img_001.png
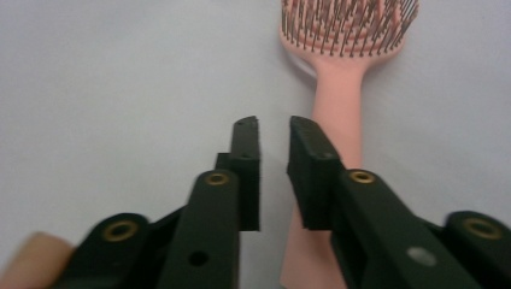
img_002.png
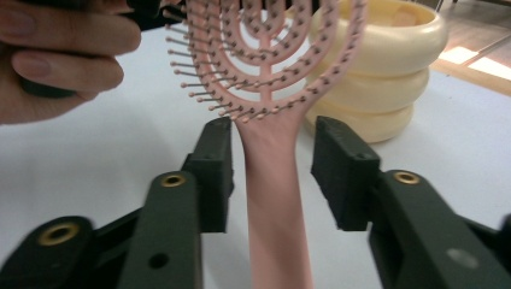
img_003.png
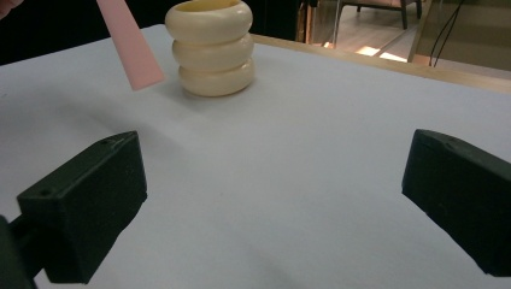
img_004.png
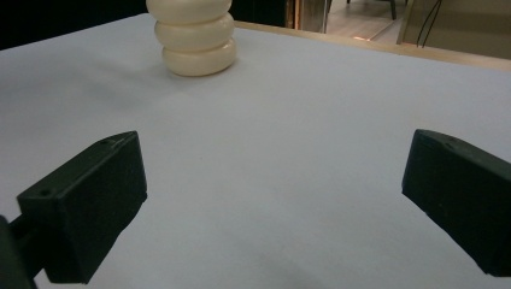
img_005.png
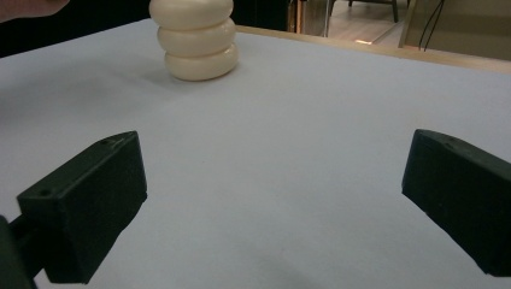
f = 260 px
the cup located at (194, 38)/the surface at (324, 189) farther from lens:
The cup located at (194, 38)
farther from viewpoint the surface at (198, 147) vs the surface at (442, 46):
The surface at (442, 46)
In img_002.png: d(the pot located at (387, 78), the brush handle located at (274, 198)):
14.9 cm
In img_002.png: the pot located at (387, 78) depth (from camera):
19.2 cm
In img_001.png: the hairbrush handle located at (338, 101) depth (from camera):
11.2 cm
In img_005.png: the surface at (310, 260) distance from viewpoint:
14.7 cm
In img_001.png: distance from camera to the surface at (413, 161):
12.8 cm
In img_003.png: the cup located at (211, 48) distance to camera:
29.6 cm
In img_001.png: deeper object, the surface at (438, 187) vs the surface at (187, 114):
The surface at (187, 114)
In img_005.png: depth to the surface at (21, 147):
25.7 cm
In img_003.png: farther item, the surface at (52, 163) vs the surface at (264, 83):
The surface at (264, 83)
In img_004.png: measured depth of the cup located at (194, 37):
30.9 cm
